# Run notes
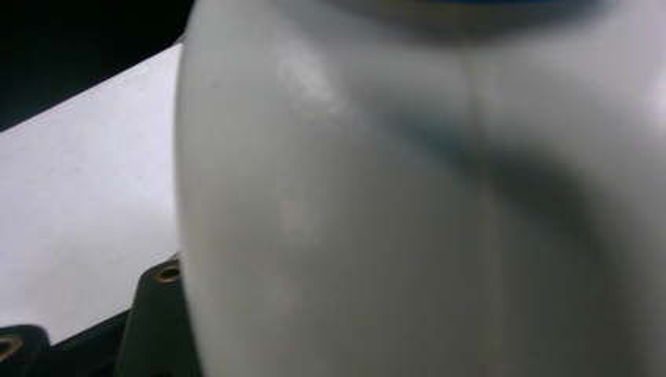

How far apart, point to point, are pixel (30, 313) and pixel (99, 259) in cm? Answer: 5 cm
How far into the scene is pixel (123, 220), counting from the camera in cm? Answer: 25 cm
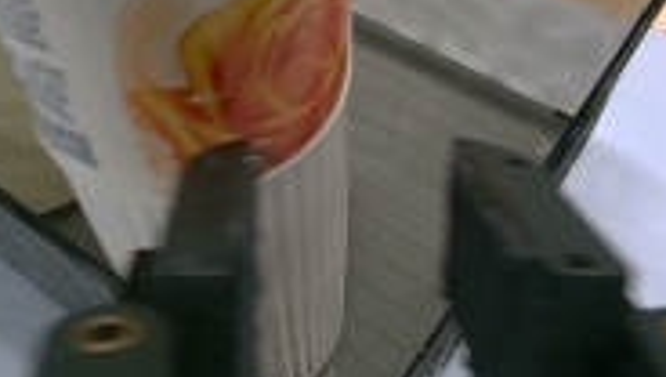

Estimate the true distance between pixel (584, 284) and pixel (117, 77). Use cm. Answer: 7 cm
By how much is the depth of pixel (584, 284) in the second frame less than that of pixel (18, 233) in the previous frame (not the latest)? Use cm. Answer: 17 cm
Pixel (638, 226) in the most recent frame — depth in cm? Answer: 25 cm
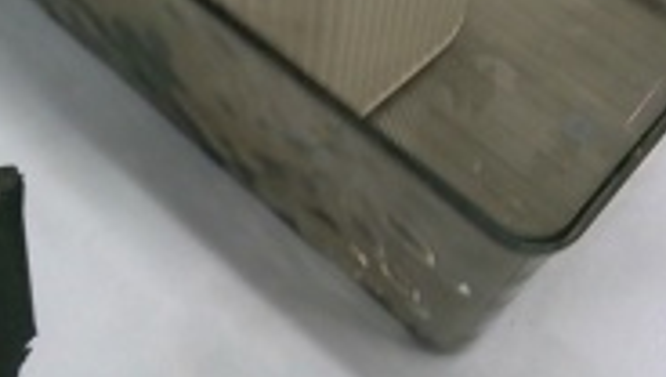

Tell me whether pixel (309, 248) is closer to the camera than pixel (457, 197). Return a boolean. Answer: False
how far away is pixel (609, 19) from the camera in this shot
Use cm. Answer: 26 cm
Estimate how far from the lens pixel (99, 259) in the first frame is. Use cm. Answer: 23 cm
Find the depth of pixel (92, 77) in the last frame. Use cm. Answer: 24 cm
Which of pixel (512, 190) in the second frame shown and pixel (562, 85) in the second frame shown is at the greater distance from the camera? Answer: Pixel (562, 85) in the second frame shown
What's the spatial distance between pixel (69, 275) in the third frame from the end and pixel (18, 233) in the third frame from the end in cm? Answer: 6 cm
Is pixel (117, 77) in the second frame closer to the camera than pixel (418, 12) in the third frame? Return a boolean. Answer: True
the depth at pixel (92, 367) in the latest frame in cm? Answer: 20 cm
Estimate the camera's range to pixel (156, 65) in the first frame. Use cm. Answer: 37 cm
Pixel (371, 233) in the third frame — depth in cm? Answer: 18 cm
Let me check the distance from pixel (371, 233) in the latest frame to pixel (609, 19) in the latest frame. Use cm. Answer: 13 cm
